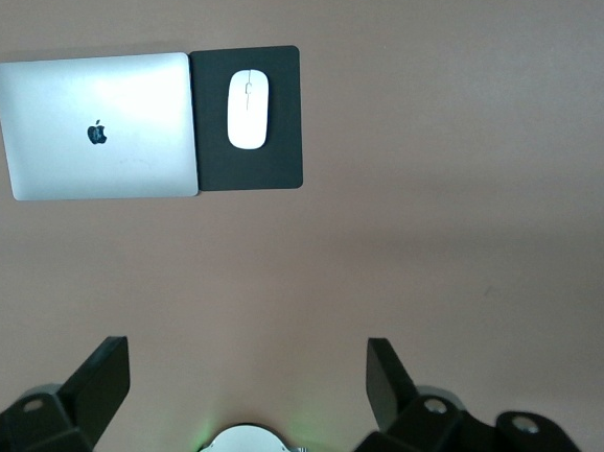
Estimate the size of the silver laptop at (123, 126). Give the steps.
Actual size ≈ 30.1 cm
Endpoints: (3, 134), (192, 123)
Apparent size = √((192 - 3)² + (134 - 123)²) = 189 px
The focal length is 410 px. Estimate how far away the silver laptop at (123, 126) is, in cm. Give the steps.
Distance from the camera = focal length · actual size / apparent size = 410 · 30.1 / 189 = 65.3 cm
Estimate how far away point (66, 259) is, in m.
0.668
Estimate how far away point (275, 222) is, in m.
0.635
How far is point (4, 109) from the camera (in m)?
0.617
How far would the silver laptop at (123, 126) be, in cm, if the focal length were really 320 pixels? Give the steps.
Distance from the camera = focal length · actual size / apparent size = 320 · 30.1 / 189 = 51.0 cm
